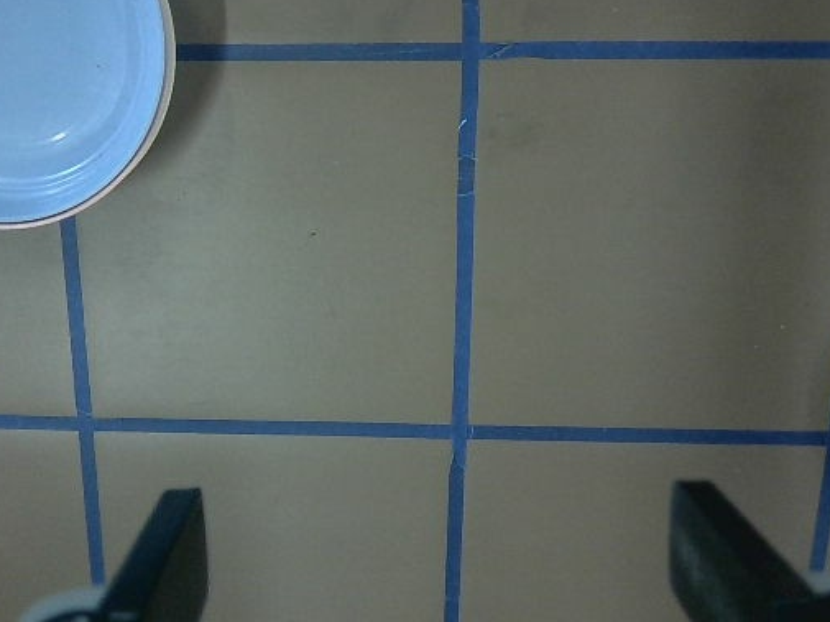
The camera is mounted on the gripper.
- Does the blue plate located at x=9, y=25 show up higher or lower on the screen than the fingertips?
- Higher.
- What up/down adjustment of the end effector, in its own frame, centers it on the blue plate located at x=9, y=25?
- Up 144 millimetres.
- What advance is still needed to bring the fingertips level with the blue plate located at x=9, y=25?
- 307 millimetres.
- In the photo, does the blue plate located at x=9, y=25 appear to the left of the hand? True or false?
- True.
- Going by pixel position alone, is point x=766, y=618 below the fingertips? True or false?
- True.
